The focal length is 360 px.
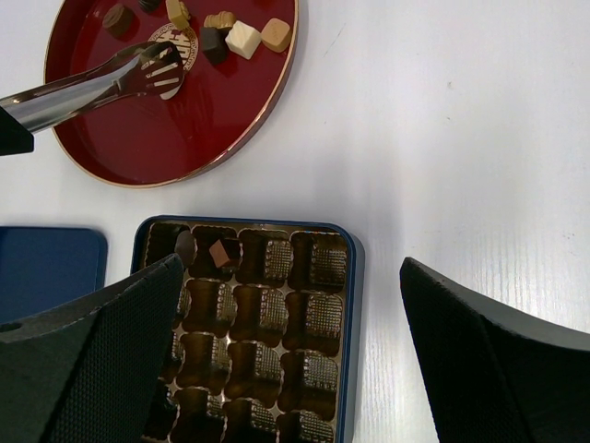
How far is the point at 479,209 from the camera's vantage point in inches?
10.83

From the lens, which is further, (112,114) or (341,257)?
(112,114)

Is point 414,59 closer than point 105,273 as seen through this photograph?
Yes

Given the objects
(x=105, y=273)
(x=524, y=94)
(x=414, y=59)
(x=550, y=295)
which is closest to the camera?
(x=550, y=295)

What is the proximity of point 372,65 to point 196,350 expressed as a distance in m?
0.288

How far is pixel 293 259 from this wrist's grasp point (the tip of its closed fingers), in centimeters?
13.1

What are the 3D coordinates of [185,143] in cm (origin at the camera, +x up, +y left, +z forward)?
(7.7, 11.0, 35.9)

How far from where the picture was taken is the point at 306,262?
298 mm

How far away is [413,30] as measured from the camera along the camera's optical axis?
30.7 centimetres

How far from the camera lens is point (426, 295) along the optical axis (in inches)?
4.76

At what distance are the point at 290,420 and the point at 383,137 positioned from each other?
236mm

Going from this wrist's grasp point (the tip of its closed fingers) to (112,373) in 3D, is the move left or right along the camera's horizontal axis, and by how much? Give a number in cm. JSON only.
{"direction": "left", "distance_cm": 4.5}

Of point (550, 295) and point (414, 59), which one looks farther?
point (414, 59)

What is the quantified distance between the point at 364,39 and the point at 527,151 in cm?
16.6

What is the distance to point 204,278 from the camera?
29.1 centimetres

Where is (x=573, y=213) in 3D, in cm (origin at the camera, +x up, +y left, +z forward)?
(0.5, -19.9, 25.6)

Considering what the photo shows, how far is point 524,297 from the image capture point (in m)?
0.259

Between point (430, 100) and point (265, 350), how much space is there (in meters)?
0.248

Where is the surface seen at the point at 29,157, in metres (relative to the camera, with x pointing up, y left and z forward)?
(0.077, 0.322, 0.431)

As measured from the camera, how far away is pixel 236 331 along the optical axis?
0.279m

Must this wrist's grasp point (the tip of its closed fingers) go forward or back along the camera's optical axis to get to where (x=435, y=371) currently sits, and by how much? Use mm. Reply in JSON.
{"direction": "back", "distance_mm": 37}

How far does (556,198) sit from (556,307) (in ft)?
0.256

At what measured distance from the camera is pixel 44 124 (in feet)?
0.829

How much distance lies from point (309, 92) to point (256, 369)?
0.248m

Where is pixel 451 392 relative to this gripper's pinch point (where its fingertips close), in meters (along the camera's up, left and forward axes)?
(-0.031, -0.047, -0.048)

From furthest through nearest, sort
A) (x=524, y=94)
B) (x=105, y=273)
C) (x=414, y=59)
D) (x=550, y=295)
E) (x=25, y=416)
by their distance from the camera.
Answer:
(x=105, y=273)
(x=414, y=59)
(x=524, y=94)
(x=550, y=295)
(x=25, y=416)

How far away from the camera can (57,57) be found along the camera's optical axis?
1.350 ft
